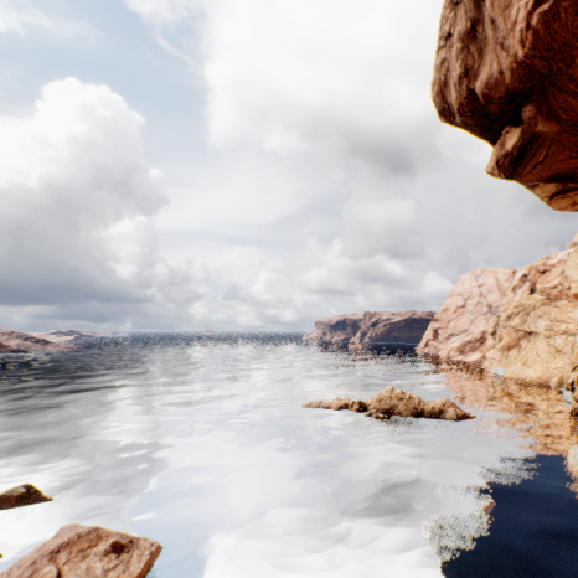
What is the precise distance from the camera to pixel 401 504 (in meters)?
18.7

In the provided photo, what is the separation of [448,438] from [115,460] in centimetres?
2428

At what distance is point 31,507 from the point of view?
2029cm

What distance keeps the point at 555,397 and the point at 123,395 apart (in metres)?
54.5

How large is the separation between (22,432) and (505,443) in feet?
129

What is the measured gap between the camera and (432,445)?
1090 inches

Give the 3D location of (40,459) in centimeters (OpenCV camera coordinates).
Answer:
(-1649, 1166, 2770)

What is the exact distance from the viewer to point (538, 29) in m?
15.6

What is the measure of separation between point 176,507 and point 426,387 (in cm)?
4252

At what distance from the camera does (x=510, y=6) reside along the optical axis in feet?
55.7

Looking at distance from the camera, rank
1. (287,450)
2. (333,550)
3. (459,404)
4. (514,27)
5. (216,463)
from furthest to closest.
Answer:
(459,404)
(287,450)
(216,463)
(514,27)
(333,550)

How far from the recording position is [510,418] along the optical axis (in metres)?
35.1

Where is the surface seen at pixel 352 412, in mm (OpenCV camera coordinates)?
(6753, 12923, 39497)

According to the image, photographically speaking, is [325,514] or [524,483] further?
[524,483]

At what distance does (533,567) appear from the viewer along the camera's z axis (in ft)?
42.8

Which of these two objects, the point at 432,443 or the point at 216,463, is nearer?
the point at 216,463

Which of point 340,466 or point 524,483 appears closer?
point 524,483

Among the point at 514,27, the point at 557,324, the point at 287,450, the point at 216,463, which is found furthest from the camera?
the point at 557,324

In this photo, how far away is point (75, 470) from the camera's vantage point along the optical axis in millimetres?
25385

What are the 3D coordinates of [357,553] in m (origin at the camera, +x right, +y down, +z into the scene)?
(2.76, 10.56, 14.63)

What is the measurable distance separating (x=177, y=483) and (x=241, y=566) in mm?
9544

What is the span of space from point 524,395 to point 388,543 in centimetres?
4102

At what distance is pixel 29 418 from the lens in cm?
4021
